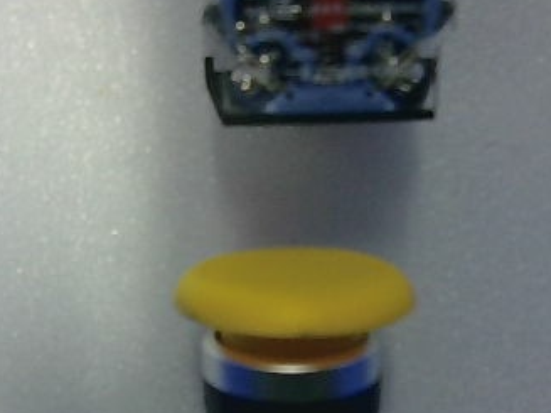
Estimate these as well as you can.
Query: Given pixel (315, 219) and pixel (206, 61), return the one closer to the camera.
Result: Pixel (206, 61).
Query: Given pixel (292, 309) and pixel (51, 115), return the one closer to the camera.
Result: Pixel (292, 309).
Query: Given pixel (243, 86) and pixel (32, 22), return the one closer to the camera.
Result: Pixel (243, 86).
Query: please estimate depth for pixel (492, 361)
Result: 0.157 metres.
